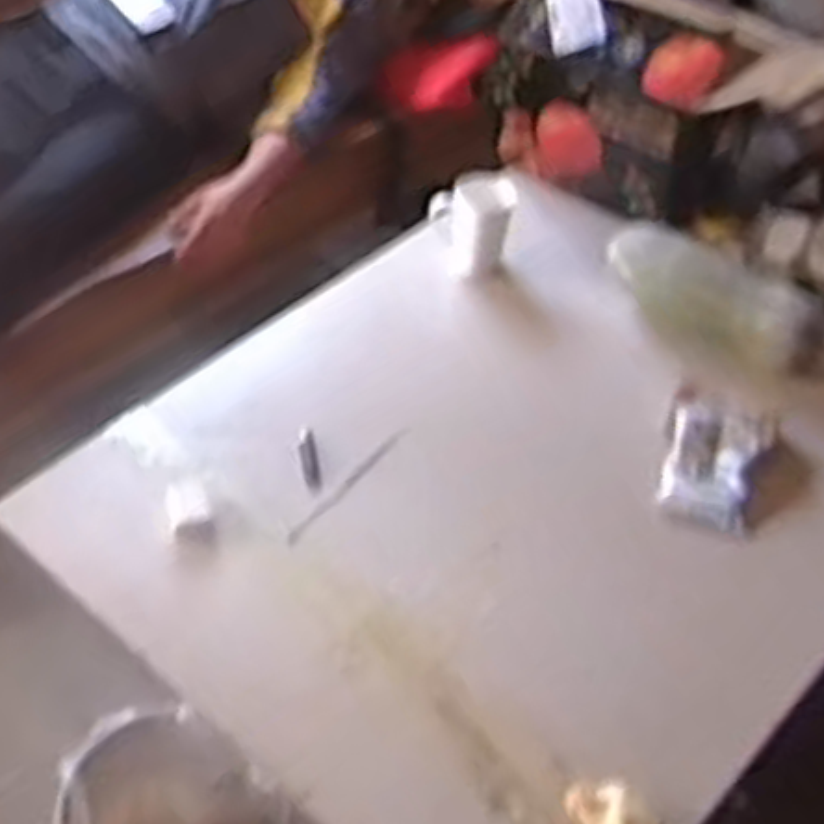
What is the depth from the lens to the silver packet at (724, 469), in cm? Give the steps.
Edges: (733, 408), (688, 522)
Actual size parallel to the image plane ≈ 15.1 cm
Size in pixels = sqrt((733 - 688)^2 + (522 - 408)^2) = 123 px
Focal length ≈ 1300 px
Depth = focal length * actual size / size in pixels = 1300 * 15.1 / 123 = 159.6 cm
